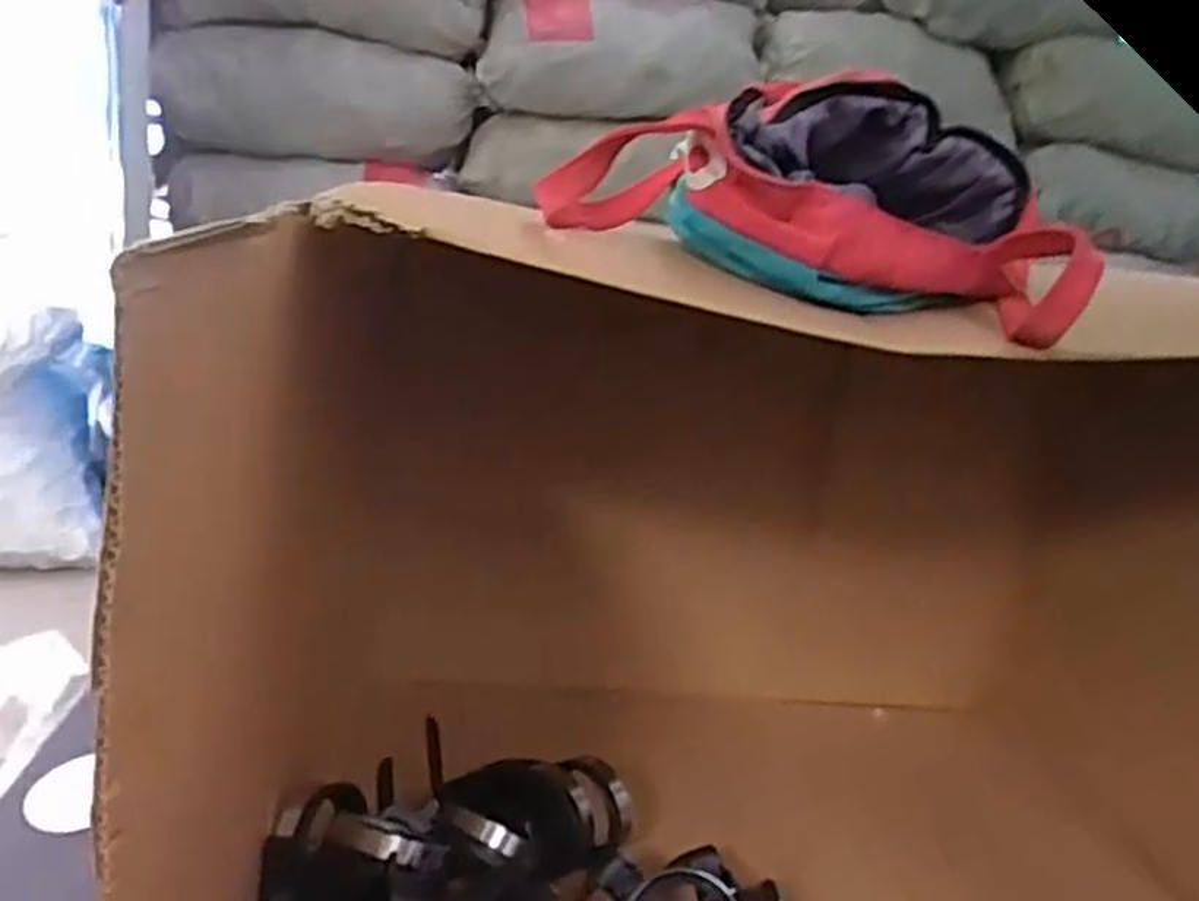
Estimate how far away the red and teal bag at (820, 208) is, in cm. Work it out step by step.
Opposite edges: (596, 140), (1100, 284)
Physical size ≈ 31.2 cm
Size in pixels = √((1100 - 596)² + (284 - 140)²) = 524 px
Focal length ≈ 950 px
Depth = focal length × physical size / size in pixels = 950 × 31.2 / 524 = 56.6 cm
